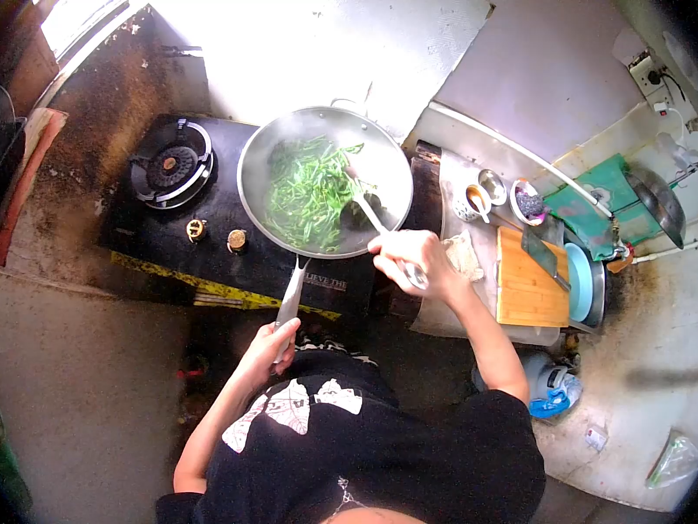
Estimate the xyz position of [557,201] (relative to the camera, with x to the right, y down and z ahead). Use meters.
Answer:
(0.743, -0.219, 0.724)

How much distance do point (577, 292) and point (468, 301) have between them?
108.4cm

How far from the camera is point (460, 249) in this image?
2.128 feet

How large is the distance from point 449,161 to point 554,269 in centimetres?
50.2

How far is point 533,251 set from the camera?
2.307 feet

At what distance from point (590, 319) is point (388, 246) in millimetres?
1164

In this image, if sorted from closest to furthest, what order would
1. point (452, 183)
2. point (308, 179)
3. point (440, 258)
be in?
1. point (440, 258)
2. point (308, 179)
3. point (452, 183)

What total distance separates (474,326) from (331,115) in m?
0.520

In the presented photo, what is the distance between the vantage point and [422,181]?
67.5cm

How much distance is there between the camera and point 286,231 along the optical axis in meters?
0.520

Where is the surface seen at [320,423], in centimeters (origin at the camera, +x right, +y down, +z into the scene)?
(-3.4, 20.2, 29.1)

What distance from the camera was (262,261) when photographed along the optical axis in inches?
23.20

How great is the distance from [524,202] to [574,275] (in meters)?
0.602

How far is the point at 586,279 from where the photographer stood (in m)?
0.873

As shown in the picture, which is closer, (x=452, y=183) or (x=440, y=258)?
(x=440, y=258)

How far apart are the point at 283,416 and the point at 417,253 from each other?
0.793ft

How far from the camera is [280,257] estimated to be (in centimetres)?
59.1

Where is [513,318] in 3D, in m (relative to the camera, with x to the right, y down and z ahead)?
(0.442, 0.150, 0.611)

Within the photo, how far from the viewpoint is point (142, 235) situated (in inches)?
21.18

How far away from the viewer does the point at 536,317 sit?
62.7 cm

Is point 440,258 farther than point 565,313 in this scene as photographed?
No

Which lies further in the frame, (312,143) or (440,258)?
(312,143)

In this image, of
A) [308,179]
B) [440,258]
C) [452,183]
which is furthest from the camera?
[452,183]
